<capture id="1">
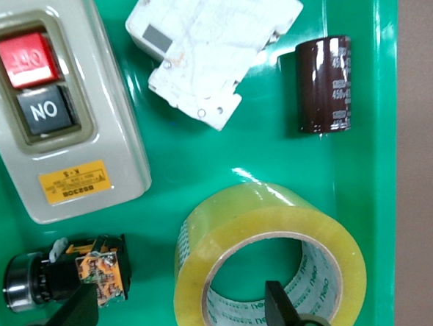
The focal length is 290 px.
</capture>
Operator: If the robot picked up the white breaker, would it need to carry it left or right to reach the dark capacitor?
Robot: Right.
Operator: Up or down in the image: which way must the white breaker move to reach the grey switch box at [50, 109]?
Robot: Down.
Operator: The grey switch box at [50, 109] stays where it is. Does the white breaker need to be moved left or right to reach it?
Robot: Left.
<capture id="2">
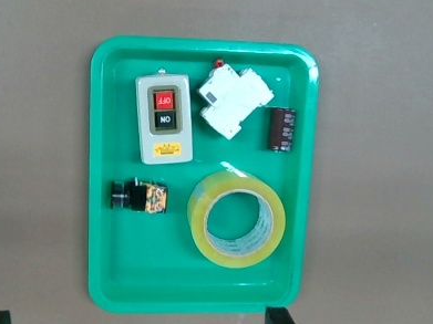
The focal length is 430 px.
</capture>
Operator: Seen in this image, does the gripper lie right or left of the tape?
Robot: Left.
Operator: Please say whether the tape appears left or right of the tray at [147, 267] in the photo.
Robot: Right.
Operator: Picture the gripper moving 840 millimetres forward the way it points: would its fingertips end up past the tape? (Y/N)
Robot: Y.
